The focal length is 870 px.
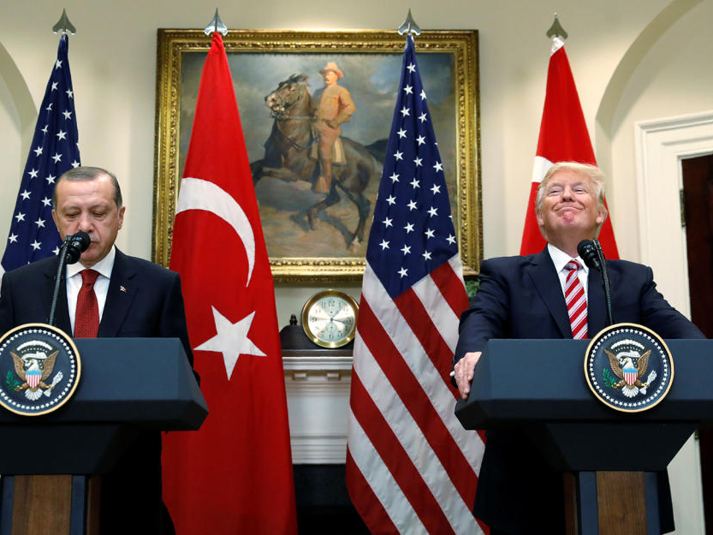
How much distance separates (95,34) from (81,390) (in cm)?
361

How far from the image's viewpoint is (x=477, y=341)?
7.26 feet

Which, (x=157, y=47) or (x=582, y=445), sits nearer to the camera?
(x=582, y=445)

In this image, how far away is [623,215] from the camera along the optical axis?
4814 mm

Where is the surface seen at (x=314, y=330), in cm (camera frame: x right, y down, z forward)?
(-21, 32, 444)

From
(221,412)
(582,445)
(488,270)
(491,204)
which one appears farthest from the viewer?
(491,204)

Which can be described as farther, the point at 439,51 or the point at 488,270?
the point at 439,51

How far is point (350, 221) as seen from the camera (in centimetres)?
478

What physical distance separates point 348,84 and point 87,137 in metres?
1.47

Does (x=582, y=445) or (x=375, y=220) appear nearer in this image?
(x=582, y=445)

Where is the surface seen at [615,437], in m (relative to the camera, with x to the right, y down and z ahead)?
(0.56, 0.37, 1.86)

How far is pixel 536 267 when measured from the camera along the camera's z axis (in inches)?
98.4

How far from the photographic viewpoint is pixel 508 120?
489 cm

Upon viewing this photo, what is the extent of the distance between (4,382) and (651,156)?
3913 millimetres

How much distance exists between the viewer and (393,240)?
4131mm

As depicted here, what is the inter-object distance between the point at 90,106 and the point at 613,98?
2913 mm

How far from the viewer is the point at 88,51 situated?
16.0 ft

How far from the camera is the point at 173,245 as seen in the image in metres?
4.03

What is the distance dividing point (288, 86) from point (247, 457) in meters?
2.16

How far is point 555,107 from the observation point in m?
4.45

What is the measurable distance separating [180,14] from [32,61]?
85cm

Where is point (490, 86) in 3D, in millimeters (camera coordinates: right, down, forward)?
(759, -1031, 4938)

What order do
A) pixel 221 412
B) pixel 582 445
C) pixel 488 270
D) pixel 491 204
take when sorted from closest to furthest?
1. pixel 582 445
2. pixel 488 270
3. pixel 221 412
4. pixel 491 204
